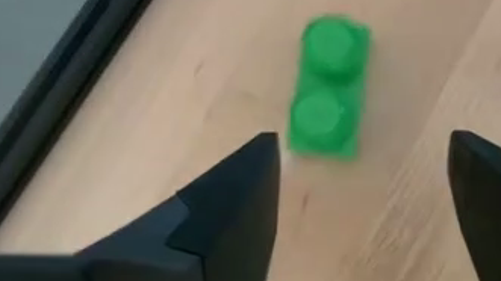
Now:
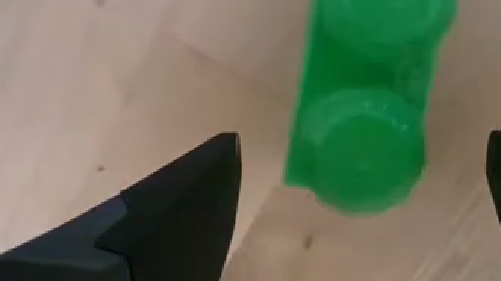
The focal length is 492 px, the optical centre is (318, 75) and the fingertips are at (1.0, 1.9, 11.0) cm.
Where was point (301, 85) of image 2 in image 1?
[294, 98]
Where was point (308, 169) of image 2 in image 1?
[298, 137]
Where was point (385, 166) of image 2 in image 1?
[334, 129]
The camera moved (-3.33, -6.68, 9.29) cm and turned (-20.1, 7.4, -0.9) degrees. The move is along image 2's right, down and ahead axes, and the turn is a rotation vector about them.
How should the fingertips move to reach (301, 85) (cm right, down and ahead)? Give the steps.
Match in image 1: (294, 98)
Lens distortion: small
Without the rotation = (294, 98) rotated by (20.1, -7.4, 0.9) degrees = (227, -82)
Parallax in y = -82 − 85 = -167 px
Pixels from centre = -82 − 75 = -157 px
Depth = (focal length × move down − pixels from centre × move ahead) / parallax = (492 × (-6.68) − (-157) × 9.29) / (-167) = (-3286.56 − (-1458.53)) / (-167) = -1828.03 / (-167) = 10.9 cm
Right of the camera = (x − centre x) × depth / focal length = (301 − 318) × 10.9 / 492 = -0.4 cm
Down from the camera = (y − centre y) × depth / focal length = (85 − 75) × 10.9 / 492 = 0.2 cm
From the fingertips = (right, down, depth) − fingertips = (-0.4, 0.2, 10.9) − (1.0, 1.9, 11.0) = (-1.4, -1.7, -0.1) cm
Between the fingers? maybe
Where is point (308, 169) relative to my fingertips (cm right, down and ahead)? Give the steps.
Match in image 1: (298, 137)
Lens distortion: small
Without the rotation = (298, 137) rotated by (20.1, -7.4, 0.9) degrees = (232, -39)
Parallax in y = -39 − 169 = -208 px
Pixels from centre = -39 − 75 = -114 px
Depth = (focal length × move down − pixels from centre × move ahead) / parallax = (492 × (-6.68) − (-114) × 9.29) / (-208) = (-3286.56 − (-1059.06)) / (-208) = -2227.5 / (-208) = 10.7 cm
Right of the camera = (x − centre x) × depth / focal length = (308 − 318) × 10.7 / 492 = -0.2 cm
Down from the camera = (y − centre y) × depth / focal length = (169 − 75) × 10.7 / 492 = 2.0 cm
From the fingertips = (right, down, depth) − fingertips = (-0.2, 2.0, 10.7) − (1.0, 1.9, 11.0) = (-1.2, 0.1, -0.3) cm
Between the fingers? yes
